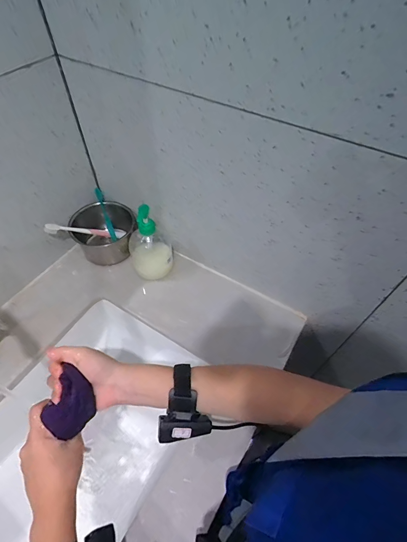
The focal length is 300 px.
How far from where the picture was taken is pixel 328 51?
0.972ft

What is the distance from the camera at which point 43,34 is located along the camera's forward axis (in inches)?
17.80

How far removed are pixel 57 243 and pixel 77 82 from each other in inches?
12.77

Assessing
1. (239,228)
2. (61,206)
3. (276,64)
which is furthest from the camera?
(61,206)

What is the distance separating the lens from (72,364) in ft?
1.277

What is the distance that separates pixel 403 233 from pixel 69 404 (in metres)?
0.468

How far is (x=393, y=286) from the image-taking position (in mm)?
445

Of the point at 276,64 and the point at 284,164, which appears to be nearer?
the point at 276,64

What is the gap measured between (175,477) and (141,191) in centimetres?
50.7

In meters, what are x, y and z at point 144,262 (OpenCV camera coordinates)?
(-0.121, -0.017, 0.620)

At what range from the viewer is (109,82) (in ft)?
1.531

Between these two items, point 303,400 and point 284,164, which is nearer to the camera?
point 303,400

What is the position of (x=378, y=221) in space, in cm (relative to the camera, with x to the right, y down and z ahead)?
(22.7, -6.4, 39.1)

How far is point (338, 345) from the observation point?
0.609 metres

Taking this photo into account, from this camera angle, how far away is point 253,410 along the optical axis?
375mm

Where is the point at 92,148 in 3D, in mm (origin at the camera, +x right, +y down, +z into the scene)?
(-223, -246, 606)

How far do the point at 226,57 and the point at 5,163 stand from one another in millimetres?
382

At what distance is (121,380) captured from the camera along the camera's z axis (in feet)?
1.264

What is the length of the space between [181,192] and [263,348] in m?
0.333

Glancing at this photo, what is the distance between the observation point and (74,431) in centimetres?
38.2

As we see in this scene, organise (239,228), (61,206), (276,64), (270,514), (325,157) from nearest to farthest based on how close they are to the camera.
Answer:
1. (270,514)
2. (276,64)
3. (325,157)
4. (239,228)
5. (61,206)

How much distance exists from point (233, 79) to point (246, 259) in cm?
31.0

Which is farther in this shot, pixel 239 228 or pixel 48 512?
pixel 239 228
